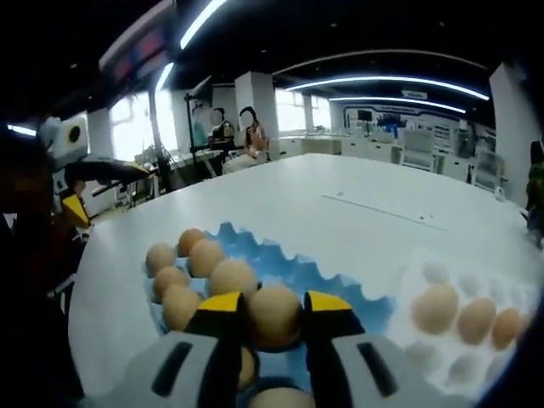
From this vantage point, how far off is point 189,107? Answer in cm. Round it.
Around 147 centimeters
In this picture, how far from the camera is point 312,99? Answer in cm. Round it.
Around 531 centimeters
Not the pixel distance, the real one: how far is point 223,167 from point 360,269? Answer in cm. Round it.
Around 225 centimeters
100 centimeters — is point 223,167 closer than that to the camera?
No
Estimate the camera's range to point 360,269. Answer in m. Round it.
Around 0.18 meters
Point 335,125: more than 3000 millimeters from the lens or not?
Yes
